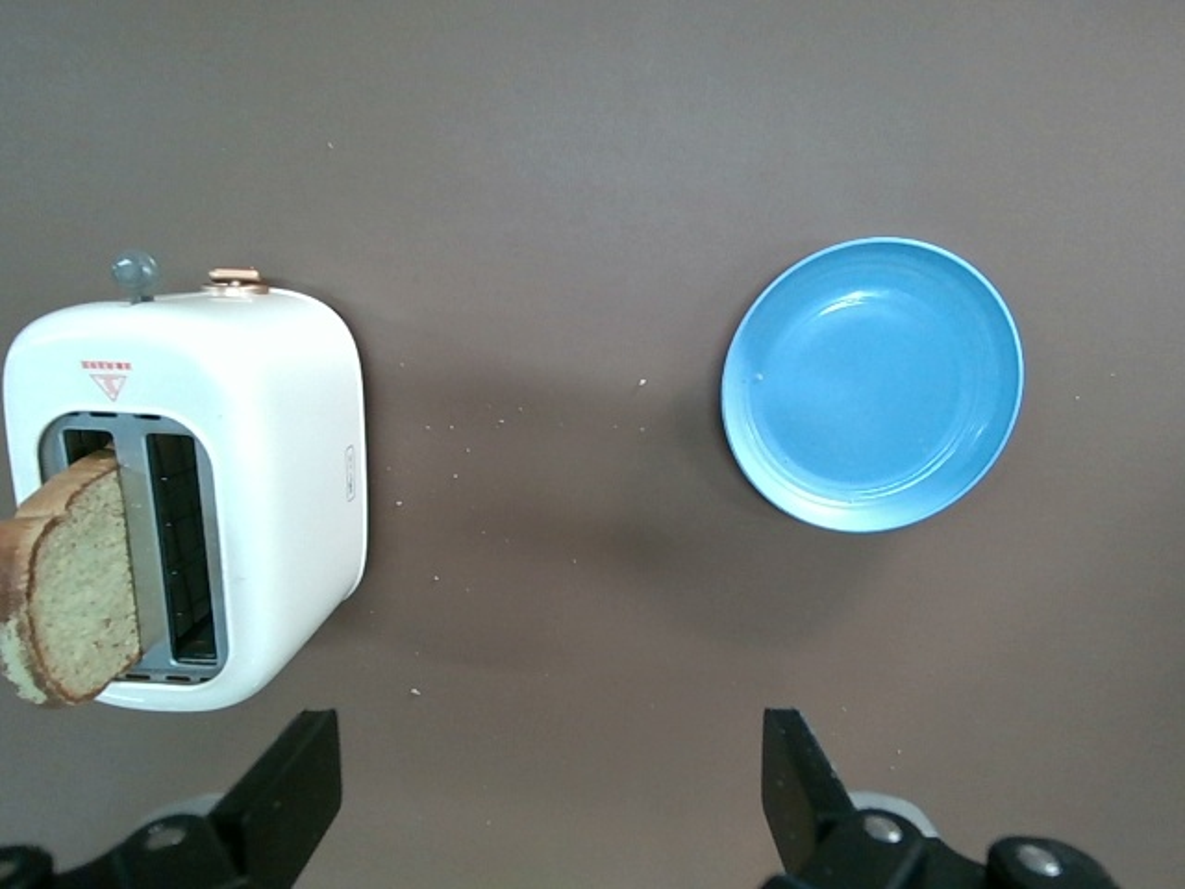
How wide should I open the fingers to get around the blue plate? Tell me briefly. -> The blue plate: about 7.7 inches.
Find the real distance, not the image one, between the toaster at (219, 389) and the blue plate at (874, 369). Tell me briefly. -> Roughly 15.8 inches.
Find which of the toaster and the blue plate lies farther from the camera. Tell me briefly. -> I think the blue plate.
